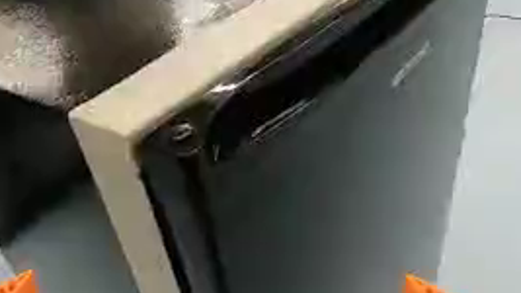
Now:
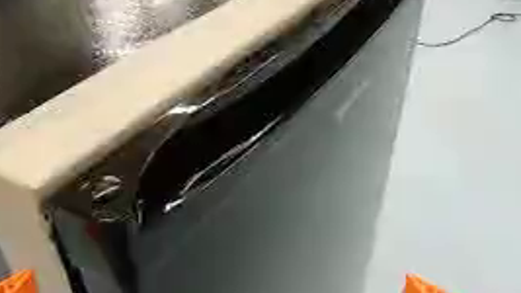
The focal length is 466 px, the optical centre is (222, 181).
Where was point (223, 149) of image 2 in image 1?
[284, 105]
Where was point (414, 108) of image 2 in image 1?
[503, 86]
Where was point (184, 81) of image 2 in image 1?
[250, 49]
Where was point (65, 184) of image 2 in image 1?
[150, 132]
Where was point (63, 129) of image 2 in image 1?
[149, 92]
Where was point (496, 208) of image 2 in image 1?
out of view
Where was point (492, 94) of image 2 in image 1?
out of view
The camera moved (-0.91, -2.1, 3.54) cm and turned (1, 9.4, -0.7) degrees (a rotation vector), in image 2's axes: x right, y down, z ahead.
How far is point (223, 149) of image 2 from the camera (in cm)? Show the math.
Same point in image 1: (284, 105)
Lens distortion: small
Without the rotation = (284, 105) rotated by (-1, -9.4, 0.7) degrees = (208, 114)
Shift in y = 114 - 149 = -35 px
Pixels from centre = 114 - 181 = -67 px
Depth = (focal length * move down - pixels from centre * move ahead) / shift = (466 * (-2.1) - (-67) * 3.54) / (-35) = (-978.6 - (-237.18)) / (-35) = -741.42 / (-35) = 21.2 cm
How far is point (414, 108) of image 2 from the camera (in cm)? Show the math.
Same point in image 1: (503, 86)
Lens distortion: small
Without the rotation = (503, 86) rotated by (-1, -9.4, 0.7) degrees = (408, 104)
Shift in x = 408 - 414 = -6 px, too small to triangulate
Depth by eye: about 175.9 cm
